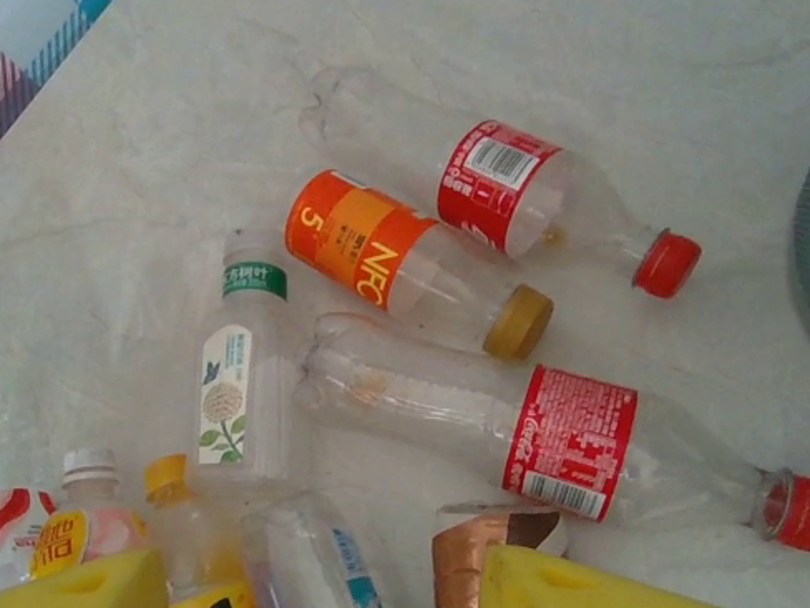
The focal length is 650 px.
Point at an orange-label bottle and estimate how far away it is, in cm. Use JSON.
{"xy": [354, 233], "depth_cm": 35.4}
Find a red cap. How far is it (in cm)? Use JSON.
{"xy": [671, 259], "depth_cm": 30.5}
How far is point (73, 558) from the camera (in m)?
0.344
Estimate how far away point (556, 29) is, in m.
0.423
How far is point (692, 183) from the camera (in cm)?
35.6
